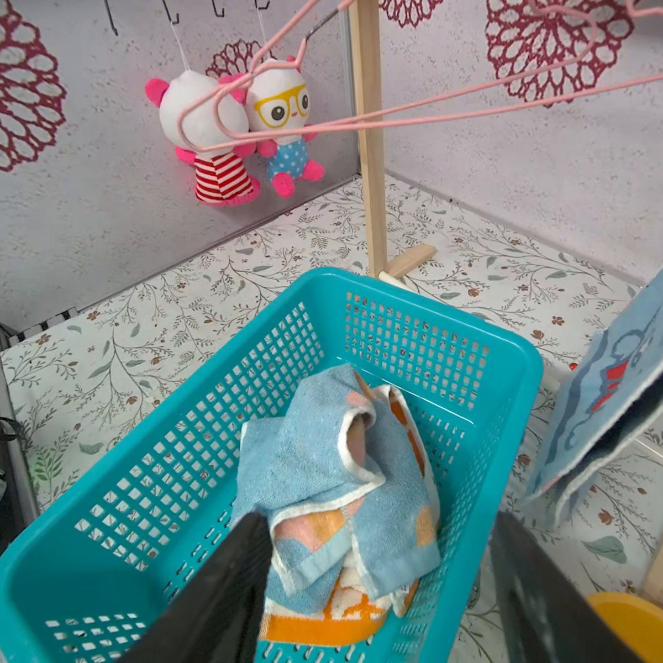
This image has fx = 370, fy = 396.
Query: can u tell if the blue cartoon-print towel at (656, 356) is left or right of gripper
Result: right
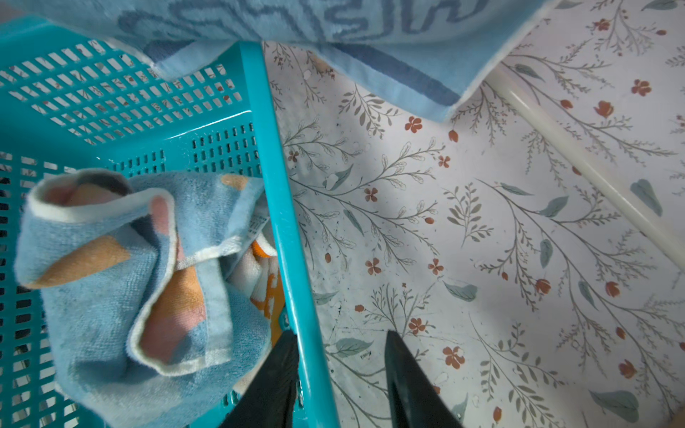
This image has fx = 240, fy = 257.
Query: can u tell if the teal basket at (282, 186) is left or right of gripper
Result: left
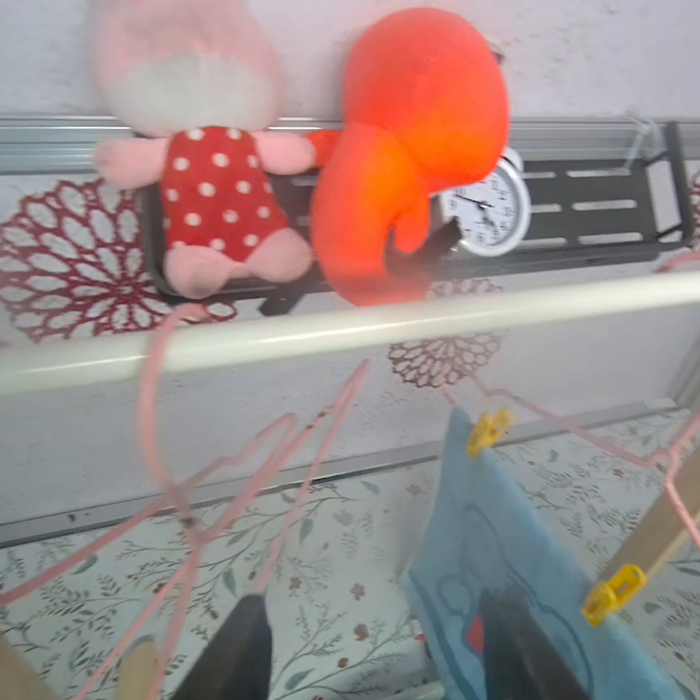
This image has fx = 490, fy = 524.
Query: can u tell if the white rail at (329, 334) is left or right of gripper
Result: left
